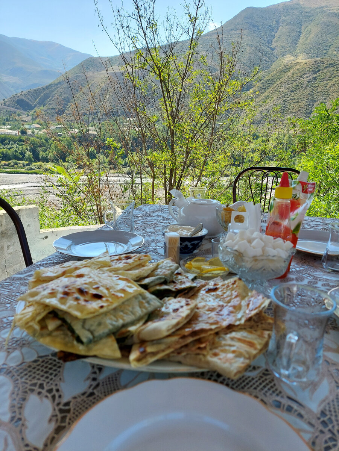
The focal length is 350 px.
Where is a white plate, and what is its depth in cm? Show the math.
Position in the image: (98, 242)
Edges: (52, 245), (143, 241)
Size in the image = √((143 - 52)² + (245 - 241)²) = 91 px
Actual size ≈ 23.0 cm
Depth = focal length × actual size / size in the image = 350 × 23.0 / 91 = 88.5 cm
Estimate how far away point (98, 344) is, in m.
0.445
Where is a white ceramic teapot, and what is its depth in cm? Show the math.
Position in the image: (196, 212)
Edges: (171, 200), (223, 229)
Size in the image = √((223 - 171)² + (229 - 200)²) = 60 px
Actual size ≈ 16.8 cm
Depth = focal length × actual size / size in the image = 350 × 16.8 / 60 = 98.0 cm
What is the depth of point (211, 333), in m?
0.468
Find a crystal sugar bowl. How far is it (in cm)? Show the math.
Position in the image: (255, 255)
Edges: (219, 250), (290, 259)
Size in the image = √((290 - 219)² + (259 - 250)²) = 72 px
Actual size ≈ 12.8 cm
Depth = focal length × actual size / size in the image = 350 × 12.8 / 72 = 62.2 cm
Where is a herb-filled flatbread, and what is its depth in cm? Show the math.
Position in the image: (84, 309)
Edges: (14, 320), (160, 300)
Size in the image = √((160 - 14)² + (320 - 300)²) = 147 px
Actual size ≈ 20.3 cm
Depth = focal length × actual size / size in the image = 350 × 20.3 / 147 = 48.3 cm
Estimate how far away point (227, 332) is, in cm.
48.1
